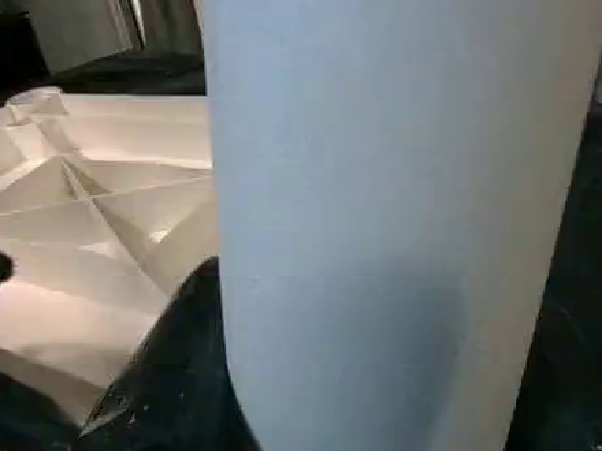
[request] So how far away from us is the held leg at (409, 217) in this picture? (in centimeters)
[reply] Depth: 4.9 centimeters.
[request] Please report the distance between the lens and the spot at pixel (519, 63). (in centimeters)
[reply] About 4.4 centimeters.
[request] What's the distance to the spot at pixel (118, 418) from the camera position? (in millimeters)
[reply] 55 millimeters from the camera.
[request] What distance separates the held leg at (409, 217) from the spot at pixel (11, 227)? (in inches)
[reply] 14.4 inches or so.
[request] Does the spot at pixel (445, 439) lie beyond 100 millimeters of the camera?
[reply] No
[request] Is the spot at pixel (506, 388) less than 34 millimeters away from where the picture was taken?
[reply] No
